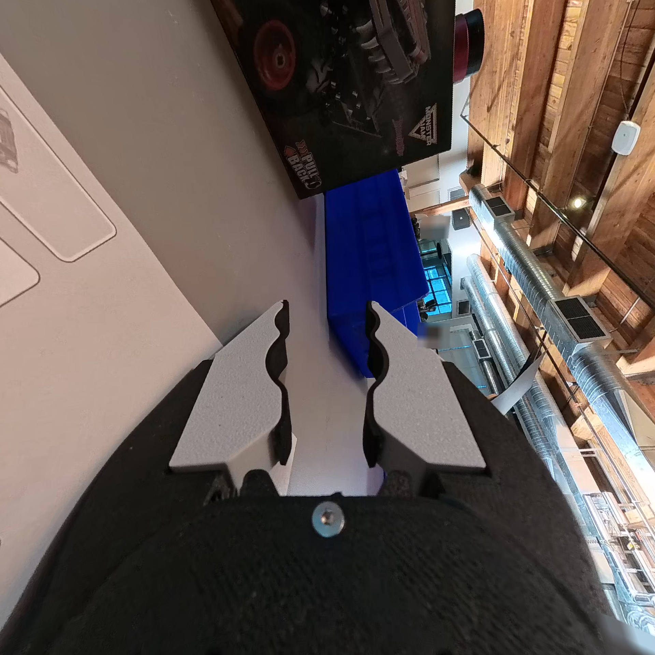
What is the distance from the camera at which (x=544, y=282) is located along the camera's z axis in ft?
12.128

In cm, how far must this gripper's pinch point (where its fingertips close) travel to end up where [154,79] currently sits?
11.6

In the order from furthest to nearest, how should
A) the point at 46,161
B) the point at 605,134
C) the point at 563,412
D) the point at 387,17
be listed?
the point at 563,412
the point at 605,134
the point at 387,17
the point at 46,161

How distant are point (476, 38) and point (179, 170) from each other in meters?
0.389

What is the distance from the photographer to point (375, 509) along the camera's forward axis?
5.1 cm

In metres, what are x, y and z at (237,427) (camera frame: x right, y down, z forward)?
(-0.023, 0.025, 0.070)

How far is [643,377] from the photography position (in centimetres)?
308.0

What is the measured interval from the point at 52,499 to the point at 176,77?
0.159m

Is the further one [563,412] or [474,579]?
[563,412]

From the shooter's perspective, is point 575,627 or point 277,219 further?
point 277,219

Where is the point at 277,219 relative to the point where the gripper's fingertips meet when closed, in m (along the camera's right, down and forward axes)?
(-0.037, -0.067, 0.054)

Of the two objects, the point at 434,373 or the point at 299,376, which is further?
the point at 299,376

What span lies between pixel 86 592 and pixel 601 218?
4441mm

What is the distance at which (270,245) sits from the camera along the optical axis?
183 mm

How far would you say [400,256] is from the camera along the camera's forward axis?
281 mm

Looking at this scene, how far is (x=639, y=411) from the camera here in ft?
8.271

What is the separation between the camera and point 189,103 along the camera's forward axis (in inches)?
5.01

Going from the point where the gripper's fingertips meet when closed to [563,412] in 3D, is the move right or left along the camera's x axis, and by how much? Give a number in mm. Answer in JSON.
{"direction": "right", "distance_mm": 4078}

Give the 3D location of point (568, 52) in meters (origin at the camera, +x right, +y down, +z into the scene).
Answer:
(3.058, -3.491, 3.487)

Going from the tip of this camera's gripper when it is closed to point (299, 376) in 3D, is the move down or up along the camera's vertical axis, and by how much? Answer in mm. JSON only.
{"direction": "down", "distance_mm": 48}

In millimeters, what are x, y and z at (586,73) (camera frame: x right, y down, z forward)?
(2870, -2810, 3040)

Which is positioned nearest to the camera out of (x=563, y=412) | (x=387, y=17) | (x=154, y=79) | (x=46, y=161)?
(x=46, y=161)

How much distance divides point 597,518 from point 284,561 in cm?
556.9

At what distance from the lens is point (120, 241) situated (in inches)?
3.17

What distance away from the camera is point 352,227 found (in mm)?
337

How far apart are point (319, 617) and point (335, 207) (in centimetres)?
39.0

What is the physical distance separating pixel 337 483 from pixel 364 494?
0.099 m
